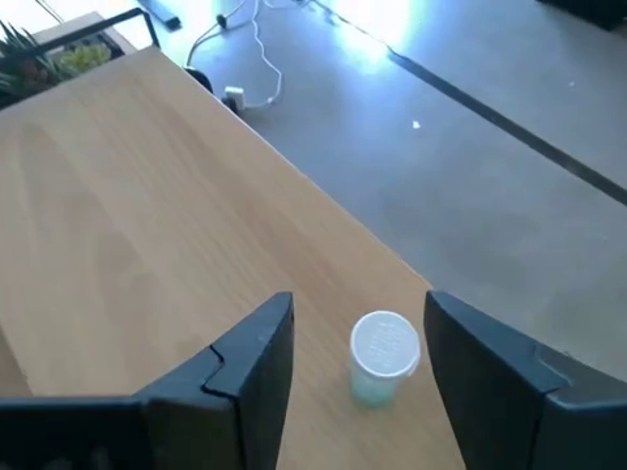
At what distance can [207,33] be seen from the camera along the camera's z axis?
7.069ft

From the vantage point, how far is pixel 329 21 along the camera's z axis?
2194mm

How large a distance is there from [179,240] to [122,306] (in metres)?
0.049

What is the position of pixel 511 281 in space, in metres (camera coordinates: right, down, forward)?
(0.636, 0.149, 1.332)

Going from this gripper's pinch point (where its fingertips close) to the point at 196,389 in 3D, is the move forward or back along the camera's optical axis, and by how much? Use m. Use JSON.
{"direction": "back", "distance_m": 0.050}

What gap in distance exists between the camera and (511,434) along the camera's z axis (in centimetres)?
6.6

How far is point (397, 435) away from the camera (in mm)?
198

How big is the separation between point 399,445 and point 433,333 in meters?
0.123

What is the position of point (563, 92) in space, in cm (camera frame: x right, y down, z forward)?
(112.1, -64.0, 184.2)

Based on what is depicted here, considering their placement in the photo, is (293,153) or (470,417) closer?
(470,417)

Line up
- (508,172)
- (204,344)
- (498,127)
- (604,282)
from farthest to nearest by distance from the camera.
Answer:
(498,127) > (508,172) > (604,282) > (204,344)

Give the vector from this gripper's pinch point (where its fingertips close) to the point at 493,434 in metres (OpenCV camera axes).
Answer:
(0.017, 0.016, -0.037)

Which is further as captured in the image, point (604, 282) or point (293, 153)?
point (293, 153)

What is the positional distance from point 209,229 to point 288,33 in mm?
2136

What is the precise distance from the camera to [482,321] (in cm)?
8.4

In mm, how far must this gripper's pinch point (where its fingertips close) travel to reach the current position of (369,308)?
127

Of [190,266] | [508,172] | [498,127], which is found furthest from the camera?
[498,127]

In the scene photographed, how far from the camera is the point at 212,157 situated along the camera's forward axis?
0.974ft

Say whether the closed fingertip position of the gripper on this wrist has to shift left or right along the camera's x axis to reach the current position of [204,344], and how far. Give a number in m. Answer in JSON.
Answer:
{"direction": "left", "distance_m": 0.071}

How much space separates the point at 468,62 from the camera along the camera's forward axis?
6.479 ft

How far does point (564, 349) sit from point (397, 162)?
851 millimetres

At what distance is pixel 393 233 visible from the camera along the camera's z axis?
1.445 meters

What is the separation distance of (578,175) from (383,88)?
87.6 cm

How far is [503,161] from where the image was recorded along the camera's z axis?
1.618 metres

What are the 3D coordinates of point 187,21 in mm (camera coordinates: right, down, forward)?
(-660, -1120, 2220)

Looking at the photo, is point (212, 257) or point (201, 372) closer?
point (201, 372)

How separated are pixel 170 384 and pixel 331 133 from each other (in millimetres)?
1723
